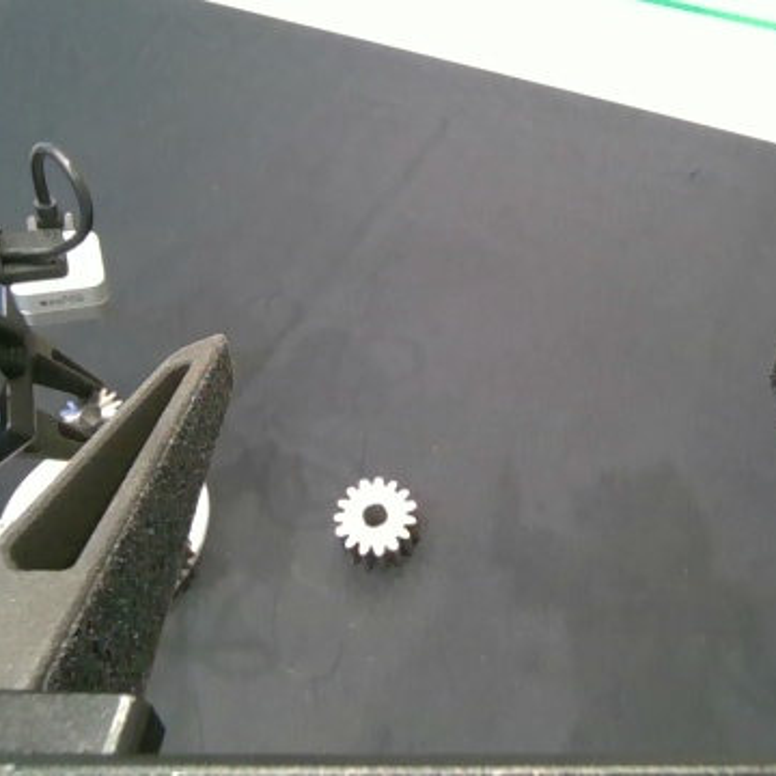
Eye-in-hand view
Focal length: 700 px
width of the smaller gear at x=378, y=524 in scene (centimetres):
5.0
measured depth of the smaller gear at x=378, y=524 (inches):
17.8
